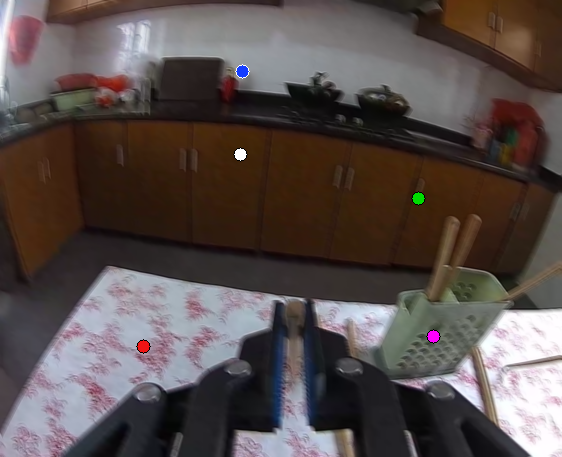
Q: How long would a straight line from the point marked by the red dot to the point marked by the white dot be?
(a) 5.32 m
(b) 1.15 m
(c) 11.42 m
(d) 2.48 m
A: b
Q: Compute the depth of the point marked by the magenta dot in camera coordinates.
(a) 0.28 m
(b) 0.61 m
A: a
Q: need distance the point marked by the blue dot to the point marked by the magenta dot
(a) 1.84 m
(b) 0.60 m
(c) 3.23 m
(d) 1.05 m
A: a
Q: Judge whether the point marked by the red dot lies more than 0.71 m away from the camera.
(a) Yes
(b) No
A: b
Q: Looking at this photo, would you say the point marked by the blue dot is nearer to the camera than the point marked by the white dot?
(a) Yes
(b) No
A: b
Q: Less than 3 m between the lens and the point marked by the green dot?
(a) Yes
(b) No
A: a
